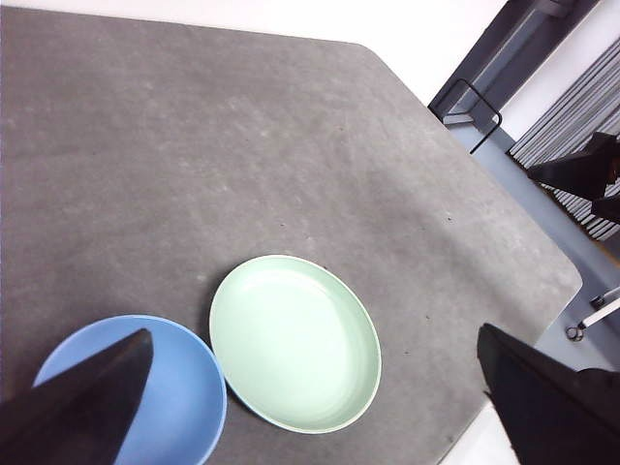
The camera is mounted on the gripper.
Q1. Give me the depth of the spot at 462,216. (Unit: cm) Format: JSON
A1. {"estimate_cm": 85.3}

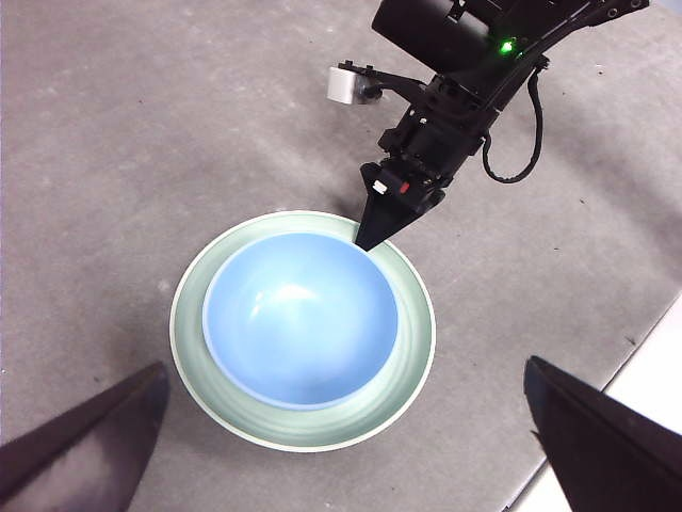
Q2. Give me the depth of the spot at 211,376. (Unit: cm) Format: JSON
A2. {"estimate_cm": 33.6}

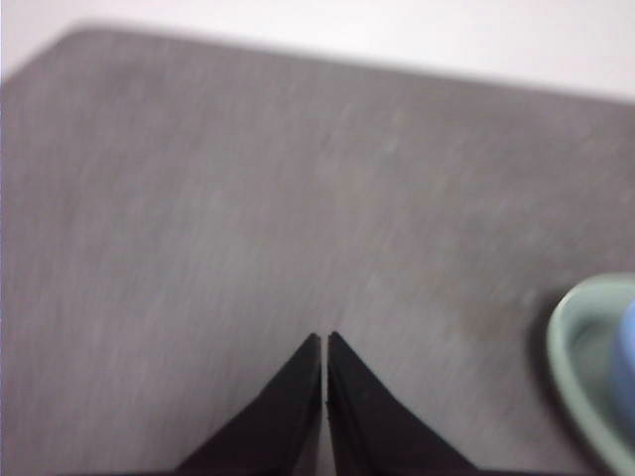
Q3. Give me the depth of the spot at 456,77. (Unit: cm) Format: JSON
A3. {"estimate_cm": 69.1}

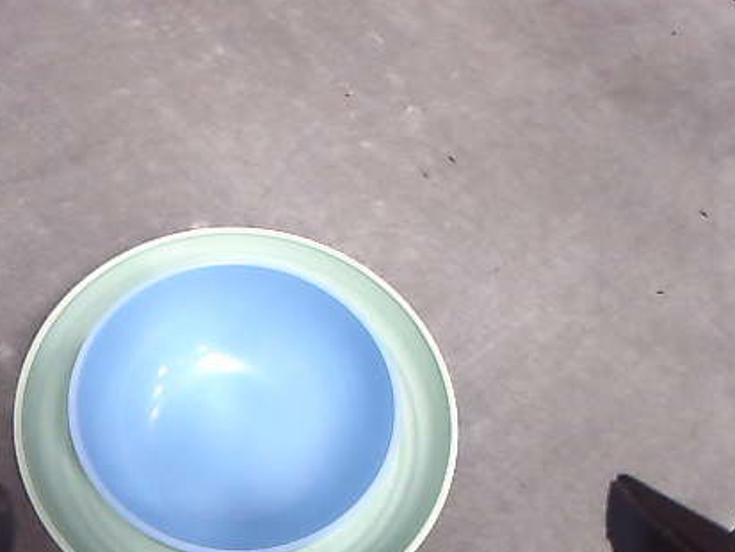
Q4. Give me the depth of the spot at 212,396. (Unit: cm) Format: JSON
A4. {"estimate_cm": 38.3}

